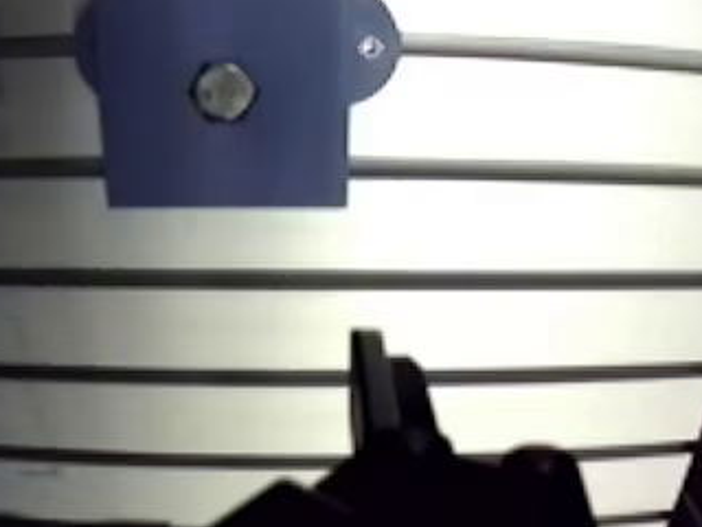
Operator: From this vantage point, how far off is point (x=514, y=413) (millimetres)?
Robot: Maybe 390 millimetres.
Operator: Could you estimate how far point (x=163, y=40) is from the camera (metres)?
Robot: Estimated at 0.231 metres.
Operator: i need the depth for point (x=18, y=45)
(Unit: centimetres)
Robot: Estimated at 30.0 centimetres.
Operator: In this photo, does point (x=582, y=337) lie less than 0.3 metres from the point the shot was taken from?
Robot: No.
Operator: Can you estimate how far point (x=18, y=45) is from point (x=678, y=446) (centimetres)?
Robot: roughly 37.0 centimetres
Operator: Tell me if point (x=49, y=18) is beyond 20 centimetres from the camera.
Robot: Yes.
